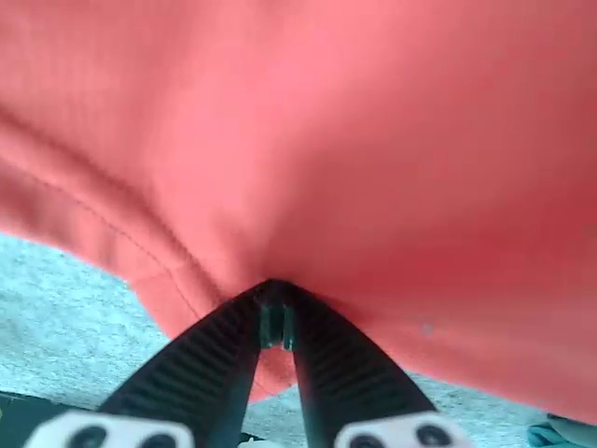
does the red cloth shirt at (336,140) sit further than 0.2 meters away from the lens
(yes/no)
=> no
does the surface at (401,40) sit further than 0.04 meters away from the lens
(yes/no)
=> yes
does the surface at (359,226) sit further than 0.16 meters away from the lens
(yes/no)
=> no
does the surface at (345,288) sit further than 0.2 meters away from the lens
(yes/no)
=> no
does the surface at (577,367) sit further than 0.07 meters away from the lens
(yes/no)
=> yes
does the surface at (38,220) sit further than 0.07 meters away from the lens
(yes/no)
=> yes
